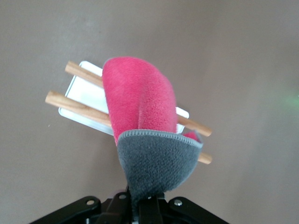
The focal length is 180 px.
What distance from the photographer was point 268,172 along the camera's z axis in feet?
1.606

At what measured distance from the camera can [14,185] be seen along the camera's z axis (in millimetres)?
312

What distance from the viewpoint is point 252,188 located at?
47.7 cm

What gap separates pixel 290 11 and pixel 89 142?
1.853 feet

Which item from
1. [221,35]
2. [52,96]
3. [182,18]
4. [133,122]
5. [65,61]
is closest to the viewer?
[133,122]

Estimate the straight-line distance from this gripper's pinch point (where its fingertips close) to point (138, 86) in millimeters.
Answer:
90

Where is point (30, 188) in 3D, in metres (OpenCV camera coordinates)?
(-0.216, 0.134, 0.320)

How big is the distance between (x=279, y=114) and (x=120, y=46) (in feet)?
1.442

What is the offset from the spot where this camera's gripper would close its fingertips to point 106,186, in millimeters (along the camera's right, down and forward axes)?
(-79, 83, 196)

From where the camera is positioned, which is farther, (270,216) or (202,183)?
(270,216)

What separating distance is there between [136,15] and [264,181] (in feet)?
1.714

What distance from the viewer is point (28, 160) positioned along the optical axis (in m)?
0.314

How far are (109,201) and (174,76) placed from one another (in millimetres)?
302

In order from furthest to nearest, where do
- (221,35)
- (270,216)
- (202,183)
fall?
(270,216), (202,183), (221,35)

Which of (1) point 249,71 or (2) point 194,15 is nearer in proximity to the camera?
(2) point 194,15

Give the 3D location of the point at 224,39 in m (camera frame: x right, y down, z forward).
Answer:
(0.165, -0.166, 0.403)

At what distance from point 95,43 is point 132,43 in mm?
68

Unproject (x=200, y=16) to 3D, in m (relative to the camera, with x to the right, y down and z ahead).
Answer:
(0.104, -0.207, 0.379)

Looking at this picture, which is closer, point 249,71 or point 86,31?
point 86,31

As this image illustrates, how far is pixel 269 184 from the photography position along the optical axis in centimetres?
49.5

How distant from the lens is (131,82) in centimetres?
18.1

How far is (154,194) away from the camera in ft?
0.386

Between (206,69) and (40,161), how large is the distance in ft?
1.235

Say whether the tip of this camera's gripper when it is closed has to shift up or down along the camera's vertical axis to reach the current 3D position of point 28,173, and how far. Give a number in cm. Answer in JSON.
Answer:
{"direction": "down", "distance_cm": 4.3}

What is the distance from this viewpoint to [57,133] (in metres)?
0.324

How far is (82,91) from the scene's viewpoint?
0.324 m

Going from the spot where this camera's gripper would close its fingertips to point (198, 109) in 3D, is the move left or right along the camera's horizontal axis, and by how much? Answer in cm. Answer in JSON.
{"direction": "right", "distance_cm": 11.6}
